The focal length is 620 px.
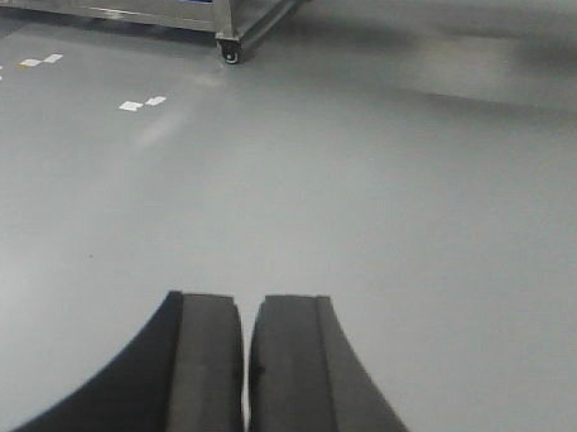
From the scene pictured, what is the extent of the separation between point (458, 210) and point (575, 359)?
1.428 feet

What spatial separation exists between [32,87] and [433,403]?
1.64m

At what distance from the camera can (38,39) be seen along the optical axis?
2.36 metres

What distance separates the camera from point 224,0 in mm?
2016

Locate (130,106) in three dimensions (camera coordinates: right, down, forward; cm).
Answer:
(-49.5, -34.3, 192.5)

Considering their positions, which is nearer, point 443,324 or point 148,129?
point 443,324

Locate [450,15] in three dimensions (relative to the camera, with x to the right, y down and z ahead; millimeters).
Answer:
(597, -746, 2387)

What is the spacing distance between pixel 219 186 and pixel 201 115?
370 millimetres

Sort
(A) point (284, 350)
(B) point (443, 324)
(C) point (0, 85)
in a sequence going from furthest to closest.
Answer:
1. (C) point (0, 85)
2. (B) point (443, 324)
3. (A) point (284, 350)

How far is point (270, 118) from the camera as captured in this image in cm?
185.1

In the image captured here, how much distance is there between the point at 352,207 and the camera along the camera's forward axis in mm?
1509

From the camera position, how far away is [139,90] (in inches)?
79.05

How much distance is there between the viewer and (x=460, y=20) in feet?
7.68

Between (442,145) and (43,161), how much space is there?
3.576 feet

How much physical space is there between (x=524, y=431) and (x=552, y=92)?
1.17 m

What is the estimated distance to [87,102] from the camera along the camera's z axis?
6.415ft

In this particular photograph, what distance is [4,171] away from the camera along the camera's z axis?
166.4cm

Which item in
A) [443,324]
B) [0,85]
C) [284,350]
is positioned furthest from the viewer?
[0,85]

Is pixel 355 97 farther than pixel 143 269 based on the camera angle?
Yes

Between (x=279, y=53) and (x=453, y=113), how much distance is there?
673 millimetres

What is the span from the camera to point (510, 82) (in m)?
1.96

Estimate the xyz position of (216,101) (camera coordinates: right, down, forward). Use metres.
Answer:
(-0.225, -0.358, 1.938)

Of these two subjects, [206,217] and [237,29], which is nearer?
[206,217]
